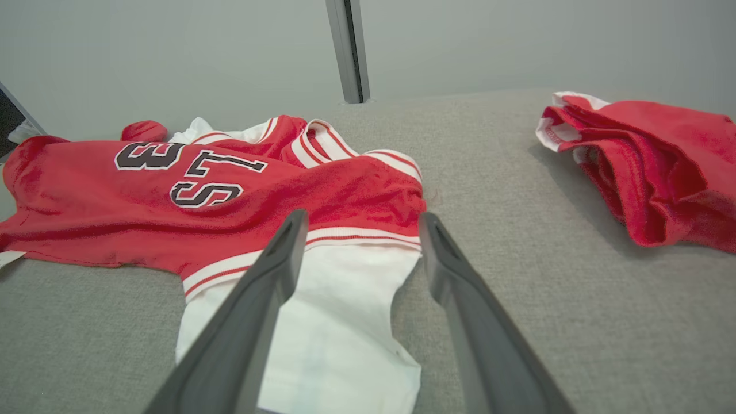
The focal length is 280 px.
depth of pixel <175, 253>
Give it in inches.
7.7 in

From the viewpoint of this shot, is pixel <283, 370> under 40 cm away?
yes

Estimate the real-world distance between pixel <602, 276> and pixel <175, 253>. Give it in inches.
10.8 in

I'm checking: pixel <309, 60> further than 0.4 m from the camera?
yes

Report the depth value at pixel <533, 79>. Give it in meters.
0.598 m

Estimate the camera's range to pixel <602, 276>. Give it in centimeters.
15.9 cm

